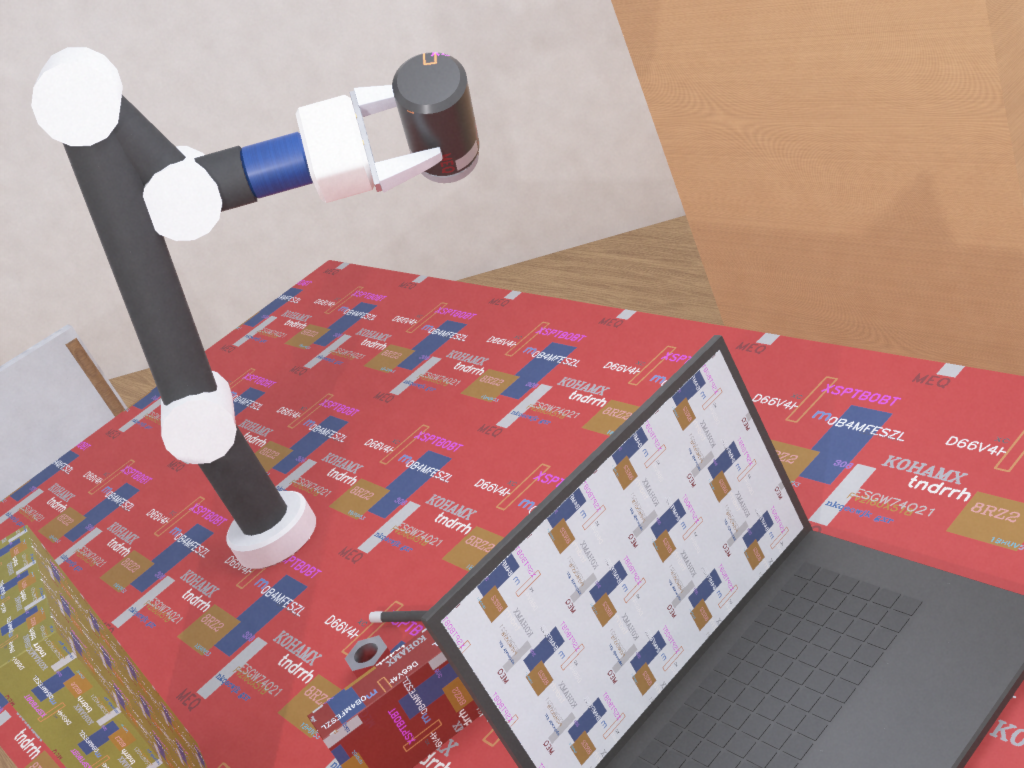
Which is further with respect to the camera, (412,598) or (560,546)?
(412,598)

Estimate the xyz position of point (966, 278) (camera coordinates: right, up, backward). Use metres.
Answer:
(0.794, 0.184, -2.084)

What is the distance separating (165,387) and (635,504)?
568 mm

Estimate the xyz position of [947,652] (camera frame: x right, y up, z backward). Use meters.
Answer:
(0.321, -0.198, -0.881)

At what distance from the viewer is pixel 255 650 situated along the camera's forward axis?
1226mm

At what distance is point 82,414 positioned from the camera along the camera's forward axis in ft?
8.698

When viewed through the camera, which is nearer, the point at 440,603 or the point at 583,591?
the point at 440,603

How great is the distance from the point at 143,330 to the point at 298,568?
311mm

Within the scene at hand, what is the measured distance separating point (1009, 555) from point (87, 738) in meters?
0.723

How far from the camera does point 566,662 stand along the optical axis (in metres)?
0.885

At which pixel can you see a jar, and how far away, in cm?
(438, 113), 115.2 cm

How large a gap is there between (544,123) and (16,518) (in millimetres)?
2418

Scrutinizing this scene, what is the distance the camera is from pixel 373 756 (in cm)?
98.4

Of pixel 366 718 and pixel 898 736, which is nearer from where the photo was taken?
pixel 898 736

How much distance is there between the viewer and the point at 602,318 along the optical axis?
1514 millimetres

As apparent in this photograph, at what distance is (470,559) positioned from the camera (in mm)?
1212

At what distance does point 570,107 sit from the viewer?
12.124ft

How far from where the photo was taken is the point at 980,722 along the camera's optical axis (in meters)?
0.823
